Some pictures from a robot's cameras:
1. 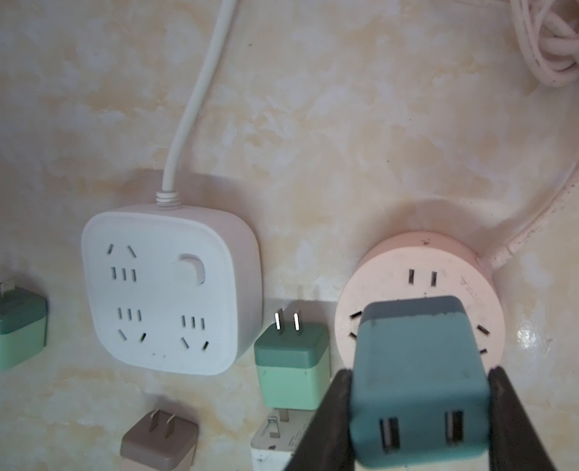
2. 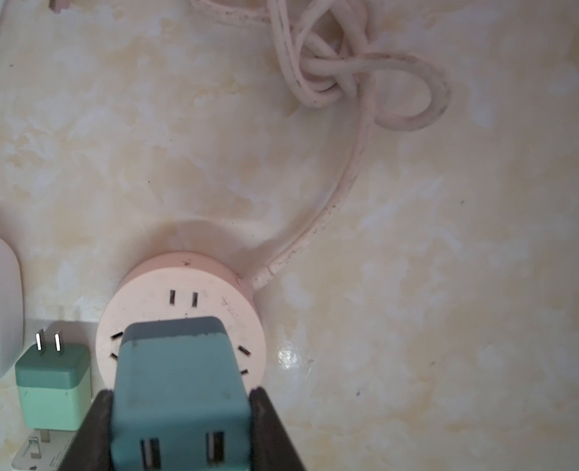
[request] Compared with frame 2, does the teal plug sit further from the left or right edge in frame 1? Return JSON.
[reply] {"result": "left"}
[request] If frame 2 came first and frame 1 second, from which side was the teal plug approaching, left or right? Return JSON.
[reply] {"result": "left"}
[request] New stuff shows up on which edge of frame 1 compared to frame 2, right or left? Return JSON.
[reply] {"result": "left"}
